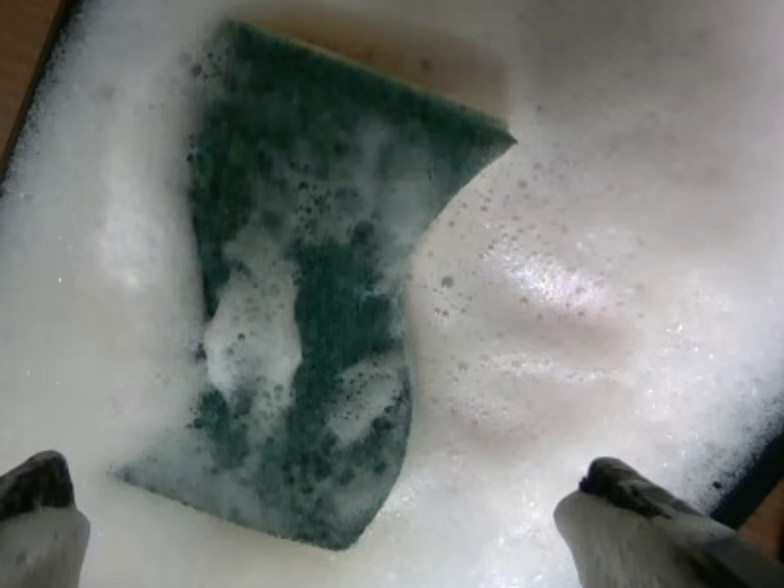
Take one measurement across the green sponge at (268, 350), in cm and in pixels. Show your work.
Actual span ≈ 11.6 cm
Endpoints: (212, 513), (365, 70)
Span in pixels = √((365 − 212)² + (513 − 70)²) = 469 px
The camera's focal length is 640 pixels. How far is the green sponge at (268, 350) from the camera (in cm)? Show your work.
Distance = focal length × actual span ÷ span in pixels = 640 × 11.6 ÷ 469 = 15.8 cm
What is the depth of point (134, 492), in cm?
16.8
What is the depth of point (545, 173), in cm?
15.0
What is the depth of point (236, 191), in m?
0.145
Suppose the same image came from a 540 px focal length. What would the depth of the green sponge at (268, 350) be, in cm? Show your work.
Distance = focal length × actual span ÷ span in pixels = 540 × 11.6 ÷ 469 = 13.4 cm
